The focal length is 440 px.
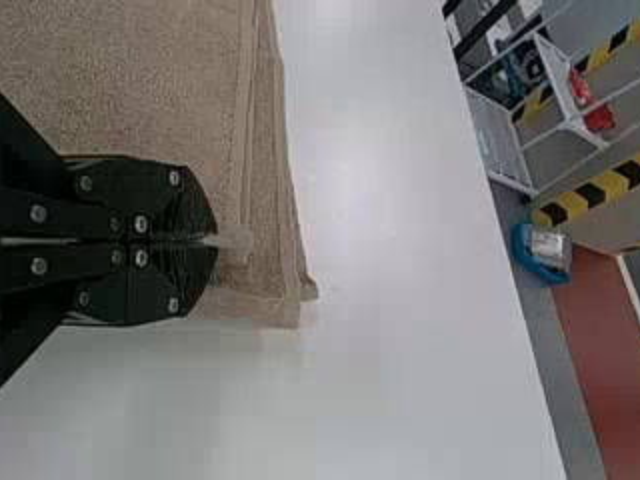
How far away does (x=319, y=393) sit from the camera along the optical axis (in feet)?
0.78

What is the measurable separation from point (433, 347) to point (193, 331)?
0.527 ft

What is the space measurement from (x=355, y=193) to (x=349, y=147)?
44 millimetres

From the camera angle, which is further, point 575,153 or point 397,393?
point 575,153

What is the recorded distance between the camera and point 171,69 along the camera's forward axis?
27.1 cm

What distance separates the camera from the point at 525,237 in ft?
6.18

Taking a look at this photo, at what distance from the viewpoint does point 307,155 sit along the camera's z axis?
31.6cm

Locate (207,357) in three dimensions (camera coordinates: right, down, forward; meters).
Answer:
(-0.054, 0.057, 0.217)

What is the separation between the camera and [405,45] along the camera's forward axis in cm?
46.2

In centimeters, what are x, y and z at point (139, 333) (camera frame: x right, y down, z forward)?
(-8.2, 4.3, 20.7)

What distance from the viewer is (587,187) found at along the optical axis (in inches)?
73.34

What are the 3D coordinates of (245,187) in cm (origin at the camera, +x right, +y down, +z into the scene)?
(-4.3, -3.1, 25.6)

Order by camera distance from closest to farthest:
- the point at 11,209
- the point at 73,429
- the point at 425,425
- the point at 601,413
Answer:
the point at 11,209
the point at 73,429
the point at 425,425
the point at 601,413

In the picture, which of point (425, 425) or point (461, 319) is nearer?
point (425, 425)

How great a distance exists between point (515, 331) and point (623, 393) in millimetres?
2093

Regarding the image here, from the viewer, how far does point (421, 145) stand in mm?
394

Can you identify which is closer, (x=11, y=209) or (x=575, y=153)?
(x=11, y=209)

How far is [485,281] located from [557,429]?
156.0 centimetres

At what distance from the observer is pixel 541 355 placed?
168.6 centimetres

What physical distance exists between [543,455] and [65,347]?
0.31 metres

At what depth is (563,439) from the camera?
1.54m

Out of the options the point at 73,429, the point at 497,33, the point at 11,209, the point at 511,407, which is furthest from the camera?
the point at 497,33
